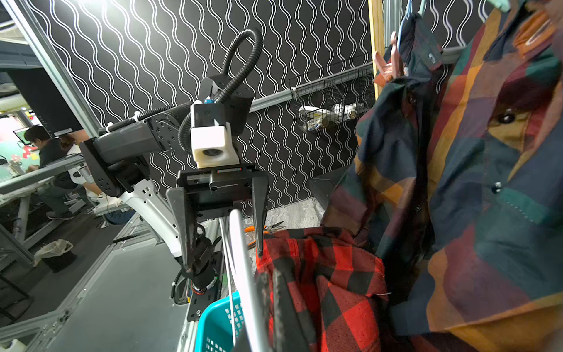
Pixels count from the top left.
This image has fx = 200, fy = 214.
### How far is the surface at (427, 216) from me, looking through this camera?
Approx. 36.6 centimeters.

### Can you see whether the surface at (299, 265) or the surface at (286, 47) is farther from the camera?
The surface at (286, 47).

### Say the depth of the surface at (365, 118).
Approx. 30.7 centimeters.

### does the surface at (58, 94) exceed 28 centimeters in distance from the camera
Yes.

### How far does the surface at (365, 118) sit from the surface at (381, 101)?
Approx. 3.7 centimeters.

